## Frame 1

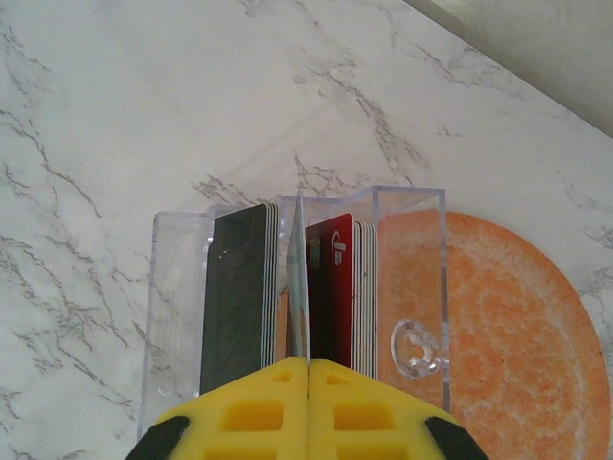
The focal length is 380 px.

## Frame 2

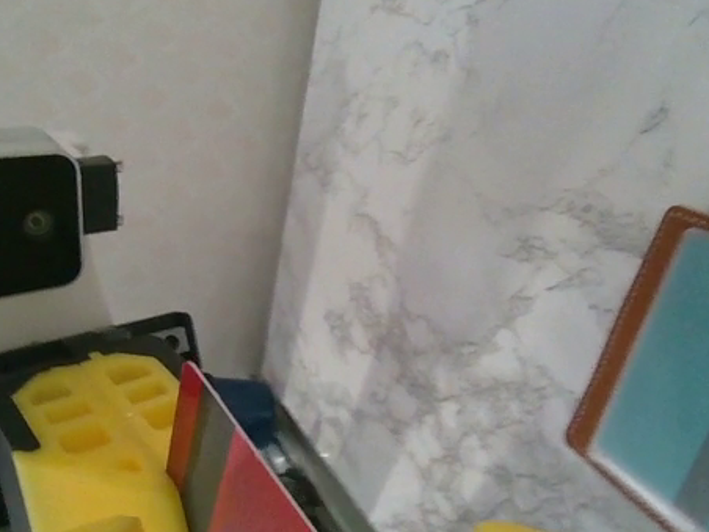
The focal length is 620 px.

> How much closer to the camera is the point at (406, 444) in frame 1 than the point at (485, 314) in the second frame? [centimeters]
28.3
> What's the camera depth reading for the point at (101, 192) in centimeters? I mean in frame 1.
18.8
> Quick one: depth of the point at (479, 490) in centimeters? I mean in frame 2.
32.5
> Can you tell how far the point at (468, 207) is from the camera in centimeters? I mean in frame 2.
36.9
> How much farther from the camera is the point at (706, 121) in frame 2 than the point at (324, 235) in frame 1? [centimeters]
11.2
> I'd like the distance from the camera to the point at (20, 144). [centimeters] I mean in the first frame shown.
18.4
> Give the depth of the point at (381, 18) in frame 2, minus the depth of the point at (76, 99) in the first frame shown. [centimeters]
32.0
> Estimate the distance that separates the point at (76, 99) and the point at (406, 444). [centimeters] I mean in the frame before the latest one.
21.5
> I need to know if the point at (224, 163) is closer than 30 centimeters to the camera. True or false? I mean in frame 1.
True.
